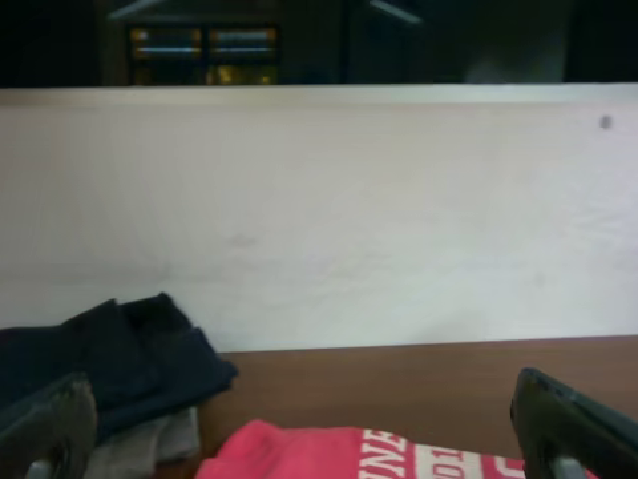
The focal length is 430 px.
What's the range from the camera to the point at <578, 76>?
26.8 in
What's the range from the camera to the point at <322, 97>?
23.3 in
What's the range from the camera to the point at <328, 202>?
24.5 in
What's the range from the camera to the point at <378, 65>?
25.8 in
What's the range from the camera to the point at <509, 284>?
26.4 in
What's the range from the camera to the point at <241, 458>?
15.8 in
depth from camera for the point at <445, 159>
24.6 in
